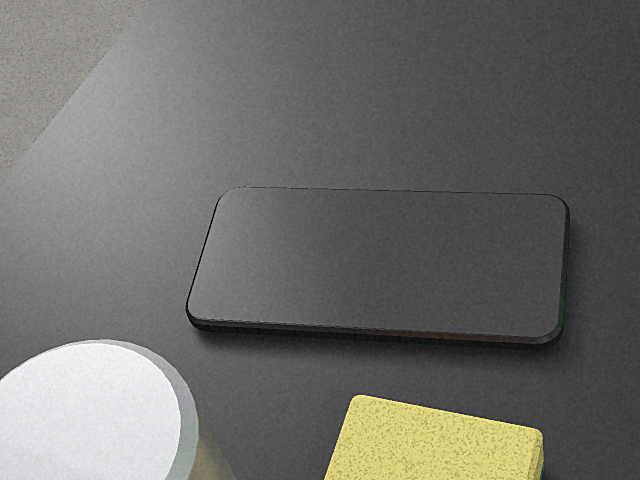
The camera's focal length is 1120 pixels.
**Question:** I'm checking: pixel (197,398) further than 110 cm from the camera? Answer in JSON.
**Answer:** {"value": false}

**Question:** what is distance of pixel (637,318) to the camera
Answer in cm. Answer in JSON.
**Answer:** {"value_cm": 43.4}

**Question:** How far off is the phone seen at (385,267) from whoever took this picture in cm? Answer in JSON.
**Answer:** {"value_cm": 46.1}

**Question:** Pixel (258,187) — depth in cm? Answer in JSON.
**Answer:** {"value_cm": 50.1}

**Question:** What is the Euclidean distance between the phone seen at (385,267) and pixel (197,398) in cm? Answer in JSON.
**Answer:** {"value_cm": 9.3}

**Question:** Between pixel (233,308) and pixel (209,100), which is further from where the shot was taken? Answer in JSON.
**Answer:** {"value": "pixel (209,100)"}

